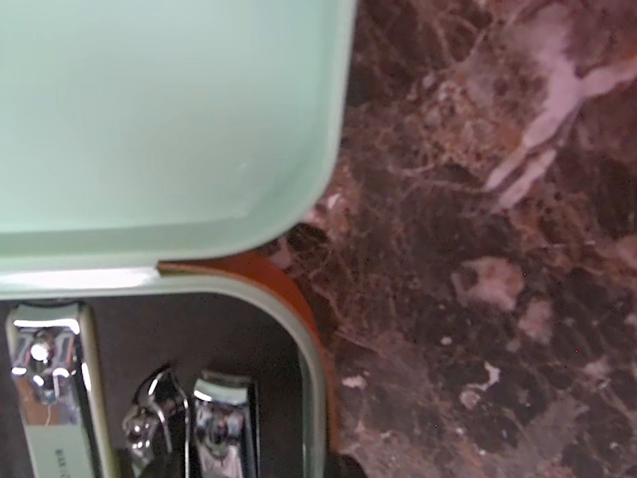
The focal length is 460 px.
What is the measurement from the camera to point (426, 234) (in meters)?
0.112

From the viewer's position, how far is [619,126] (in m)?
0.111

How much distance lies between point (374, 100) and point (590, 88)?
4.6 cm

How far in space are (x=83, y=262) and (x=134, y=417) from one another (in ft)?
0.123

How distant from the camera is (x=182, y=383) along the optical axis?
10.0cm

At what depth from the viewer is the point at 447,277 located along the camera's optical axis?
0.115 m

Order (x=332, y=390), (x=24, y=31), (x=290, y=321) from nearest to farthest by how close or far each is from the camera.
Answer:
1. (x=24, y=31)
2. (x=290, y=321)
3. (x=332, y=390)

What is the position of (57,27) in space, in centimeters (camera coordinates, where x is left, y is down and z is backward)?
(4.2, -3.1, -6.7)

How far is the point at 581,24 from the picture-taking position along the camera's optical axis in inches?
4.11

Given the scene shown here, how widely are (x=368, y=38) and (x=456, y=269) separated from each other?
0.053 m

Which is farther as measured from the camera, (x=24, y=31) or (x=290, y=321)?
(x=290, y=321)

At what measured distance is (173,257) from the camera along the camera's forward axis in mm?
86

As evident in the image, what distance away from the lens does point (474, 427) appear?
127 millimetres

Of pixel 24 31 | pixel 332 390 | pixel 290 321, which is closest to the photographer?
pixel 24 31

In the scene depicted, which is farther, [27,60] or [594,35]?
[594,35]

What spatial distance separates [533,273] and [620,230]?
0.021m

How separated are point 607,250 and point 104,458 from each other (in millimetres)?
124

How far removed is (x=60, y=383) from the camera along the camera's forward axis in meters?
0.092

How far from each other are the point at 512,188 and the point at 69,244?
0.095 meters

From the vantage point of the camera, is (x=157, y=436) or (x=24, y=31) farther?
(x=157, y=436)

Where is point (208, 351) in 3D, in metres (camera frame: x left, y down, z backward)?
(0.024, 0.023, -0.099)

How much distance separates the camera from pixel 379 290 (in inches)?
4.48

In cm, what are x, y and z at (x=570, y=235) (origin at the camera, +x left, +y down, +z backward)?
(-5.6, -0.1, -11.6)
